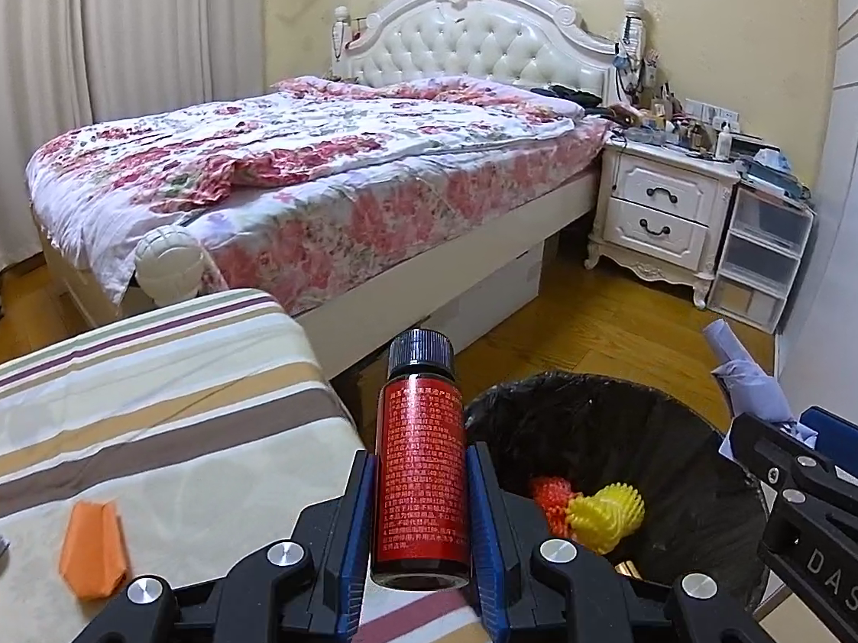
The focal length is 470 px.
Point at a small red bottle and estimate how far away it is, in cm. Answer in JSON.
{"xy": [419, 485], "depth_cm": 10.2}
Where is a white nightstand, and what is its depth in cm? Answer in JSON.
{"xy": [665, 210], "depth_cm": 149.9}
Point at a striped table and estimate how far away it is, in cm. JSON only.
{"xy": [107, 431], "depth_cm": 24.2}
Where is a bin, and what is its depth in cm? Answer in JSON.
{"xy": [680, 437], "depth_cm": 36.0}
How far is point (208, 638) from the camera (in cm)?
6.3
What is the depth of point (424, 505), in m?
0.099
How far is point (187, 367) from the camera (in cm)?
29.9
